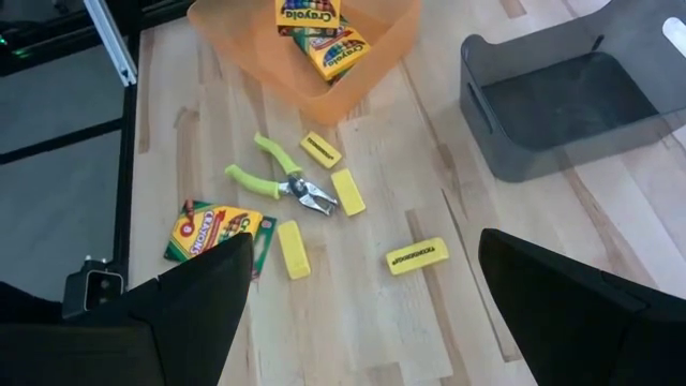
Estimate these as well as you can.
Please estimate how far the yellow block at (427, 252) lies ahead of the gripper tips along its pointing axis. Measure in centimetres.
about 19.6 centimetres
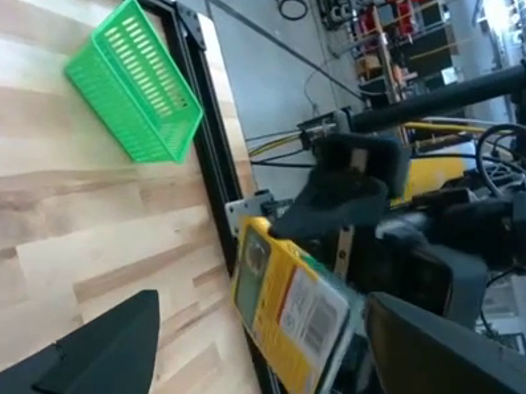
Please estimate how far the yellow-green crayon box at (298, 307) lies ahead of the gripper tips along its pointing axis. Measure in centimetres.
about 10.4 centimetres
